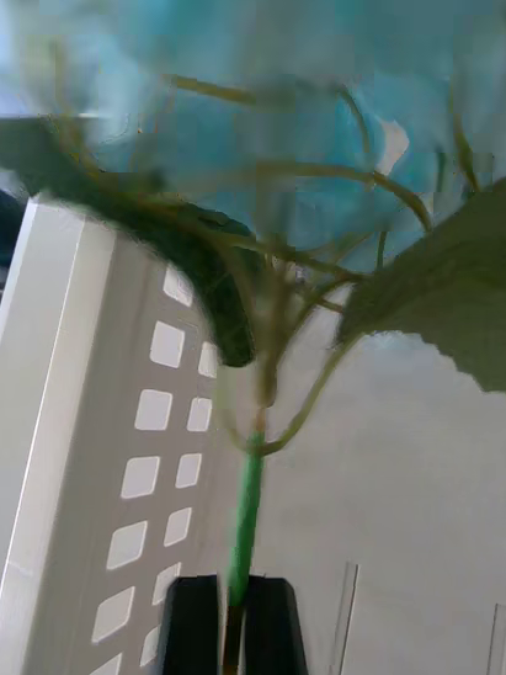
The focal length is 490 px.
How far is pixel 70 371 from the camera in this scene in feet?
0.479

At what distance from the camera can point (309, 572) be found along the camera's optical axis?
213 mm

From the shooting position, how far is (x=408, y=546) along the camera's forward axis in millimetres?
206

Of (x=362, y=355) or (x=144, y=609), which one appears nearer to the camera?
(x=144, y=609)

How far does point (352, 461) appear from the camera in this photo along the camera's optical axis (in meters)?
0.218

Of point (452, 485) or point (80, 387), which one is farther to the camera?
point (452, 485)

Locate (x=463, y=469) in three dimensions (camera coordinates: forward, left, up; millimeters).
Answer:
(206, -89, -56)

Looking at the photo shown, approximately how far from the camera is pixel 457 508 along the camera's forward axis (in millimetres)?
204

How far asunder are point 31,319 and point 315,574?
21.4 cm

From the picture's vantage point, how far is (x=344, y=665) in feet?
0.665

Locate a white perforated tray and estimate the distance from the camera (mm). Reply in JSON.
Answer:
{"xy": [52, 363], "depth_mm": 148}

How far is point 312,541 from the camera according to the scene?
215mm

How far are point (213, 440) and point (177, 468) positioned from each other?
0.030m

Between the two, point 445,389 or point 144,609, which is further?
point 445,389

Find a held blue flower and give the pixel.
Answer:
[287, 78]

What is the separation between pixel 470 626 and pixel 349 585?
4.9 cm

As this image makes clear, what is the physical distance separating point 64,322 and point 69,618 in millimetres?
95

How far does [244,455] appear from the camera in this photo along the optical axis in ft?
0.749

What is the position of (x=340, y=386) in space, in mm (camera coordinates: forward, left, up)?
(226, -40, -23)
